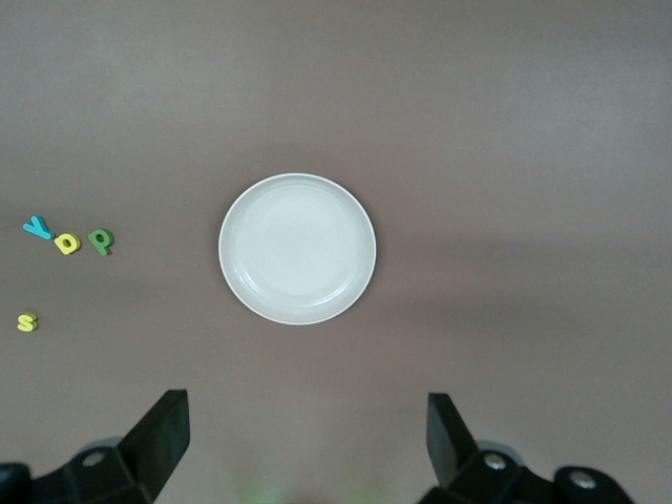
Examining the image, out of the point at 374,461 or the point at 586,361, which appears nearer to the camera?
the point at 586,361

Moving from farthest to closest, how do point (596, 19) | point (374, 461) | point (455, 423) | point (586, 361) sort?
1. point (374, 461)
2. point (586, 361)
3. point (596, 19)
4. point (455, 423)

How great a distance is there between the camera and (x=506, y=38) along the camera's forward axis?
477 mm

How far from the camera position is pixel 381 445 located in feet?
2.043

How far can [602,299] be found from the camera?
0.565 m

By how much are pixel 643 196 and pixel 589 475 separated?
565 millimetres

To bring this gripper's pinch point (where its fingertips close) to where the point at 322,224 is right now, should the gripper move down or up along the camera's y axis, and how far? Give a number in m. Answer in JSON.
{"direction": "up", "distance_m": 0.098}

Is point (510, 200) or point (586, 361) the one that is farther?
point (586, 361)

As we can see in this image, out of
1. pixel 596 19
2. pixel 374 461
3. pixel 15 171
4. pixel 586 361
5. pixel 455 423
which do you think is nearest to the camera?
pixel 455 423

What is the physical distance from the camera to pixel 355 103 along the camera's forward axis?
494 mm

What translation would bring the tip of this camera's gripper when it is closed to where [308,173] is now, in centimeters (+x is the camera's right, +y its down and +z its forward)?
(-2.8, -16.1, 35.1)

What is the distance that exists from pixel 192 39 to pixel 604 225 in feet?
1.873

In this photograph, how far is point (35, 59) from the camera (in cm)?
47.6

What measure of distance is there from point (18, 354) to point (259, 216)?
1.338 ft

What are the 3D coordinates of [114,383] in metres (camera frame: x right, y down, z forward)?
(-0.327, 0.190, 0.590)

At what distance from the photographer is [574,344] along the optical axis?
1.909ft

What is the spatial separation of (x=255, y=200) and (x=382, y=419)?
0.374 m

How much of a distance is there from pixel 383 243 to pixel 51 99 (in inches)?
17.52

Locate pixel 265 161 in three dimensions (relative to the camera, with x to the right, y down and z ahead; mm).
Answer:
(-92, -116, 510)

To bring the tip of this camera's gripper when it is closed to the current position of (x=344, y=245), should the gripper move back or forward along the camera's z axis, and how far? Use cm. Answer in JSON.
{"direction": "forward", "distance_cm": 37.1}

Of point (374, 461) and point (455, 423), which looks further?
point (374, 461)

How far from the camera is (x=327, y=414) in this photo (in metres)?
0.607

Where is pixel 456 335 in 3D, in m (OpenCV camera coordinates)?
(0.167, 0.116, 0.576)

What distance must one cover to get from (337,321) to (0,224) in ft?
1.514

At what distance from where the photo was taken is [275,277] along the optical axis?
1.791ft

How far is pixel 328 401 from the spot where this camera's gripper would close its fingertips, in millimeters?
466

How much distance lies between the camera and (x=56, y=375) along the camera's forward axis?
0.584m
